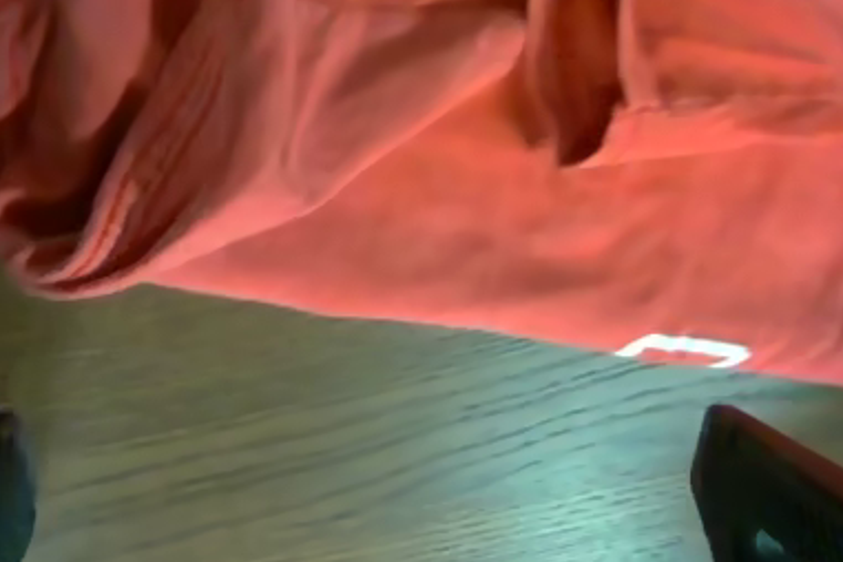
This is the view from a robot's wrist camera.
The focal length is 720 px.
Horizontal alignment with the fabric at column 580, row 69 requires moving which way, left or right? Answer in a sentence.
Measured against the claw, the fabric at column 580, row 69 lies right.
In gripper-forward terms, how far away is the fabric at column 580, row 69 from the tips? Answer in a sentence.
The approach depth from the fingertips to the fabric at column 580, row 69 is about 120 mm.
